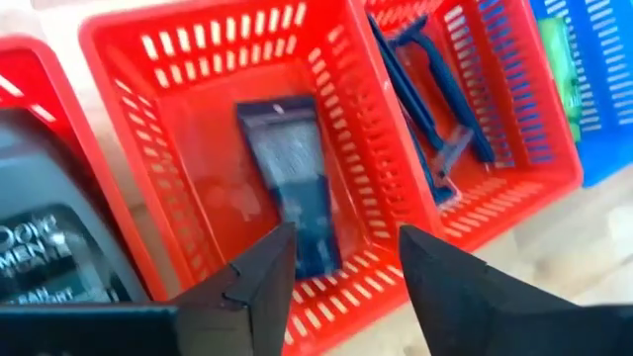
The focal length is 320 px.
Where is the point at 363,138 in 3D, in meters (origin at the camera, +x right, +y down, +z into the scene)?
(0.024, -0.023, 0.177)

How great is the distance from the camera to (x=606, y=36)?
238mm

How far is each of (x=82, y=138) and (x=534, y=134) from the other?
0.244 metres

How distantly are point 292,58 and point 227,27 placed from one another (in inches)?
2.11

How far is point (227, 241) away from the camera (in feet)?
0.595

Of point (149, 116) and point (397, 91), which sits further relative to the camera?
point (397, 91)

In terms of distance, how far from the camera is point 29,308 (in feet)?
0.115

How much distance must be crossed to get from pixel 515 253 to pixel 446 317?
8.61 inches

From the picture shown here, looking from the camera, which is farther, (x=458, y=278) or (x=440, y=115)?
(x=440, y=115)

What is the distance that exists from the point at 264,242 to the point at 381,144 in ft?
0.322

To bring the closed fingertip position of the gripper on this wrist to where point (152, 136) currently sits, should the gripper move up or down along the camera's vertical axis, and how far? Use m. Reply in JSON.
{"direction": "up", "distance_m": 0.039}

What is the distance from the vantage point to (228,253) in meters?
0.181

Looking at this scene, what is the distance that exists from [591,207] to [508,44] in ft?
0.624

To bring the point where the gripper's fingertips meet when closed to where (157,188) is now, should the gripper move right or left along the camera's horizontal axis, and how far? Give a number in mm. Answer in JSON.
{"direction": "left", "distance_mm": 74}

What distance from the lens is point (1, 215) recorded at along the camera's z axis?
94 mm

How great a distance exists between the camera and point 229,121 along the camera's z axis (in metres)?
0.186

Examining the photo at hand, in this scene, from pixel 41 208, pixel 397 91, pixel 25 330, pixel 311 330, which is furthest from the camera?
pixel 397 91

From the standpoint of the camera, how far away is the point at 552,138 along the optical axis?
199 millimetres

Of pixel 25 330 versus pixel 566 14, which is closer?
pixel 25 330

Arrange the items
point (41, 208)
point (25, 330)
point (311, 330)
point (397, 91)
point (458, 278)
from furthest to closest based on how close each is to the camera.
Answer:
point (397, 91) → point (311, 330) → point (41, 208) → point (458, 278) → point (25, 330)

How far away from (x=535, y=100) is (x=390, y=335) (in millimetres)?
178

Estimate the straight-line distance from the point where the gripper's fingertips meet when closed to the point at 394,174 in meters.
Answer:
0.067

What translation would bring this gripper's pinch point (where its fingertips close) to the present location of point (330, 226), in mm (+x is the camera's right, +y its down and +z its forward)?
(-4, 6, 69)

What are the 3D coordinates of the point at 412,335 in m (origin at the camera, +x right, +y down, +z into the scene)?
(0.064, 0.105, 0.217)

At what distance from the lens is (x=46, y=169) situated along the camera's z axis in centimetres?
10.4

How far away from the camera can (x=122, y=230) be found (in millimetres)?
114

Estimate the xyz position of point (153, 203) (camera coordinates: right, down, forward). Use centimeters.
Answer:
(-6.3, 0.8, 12.1)
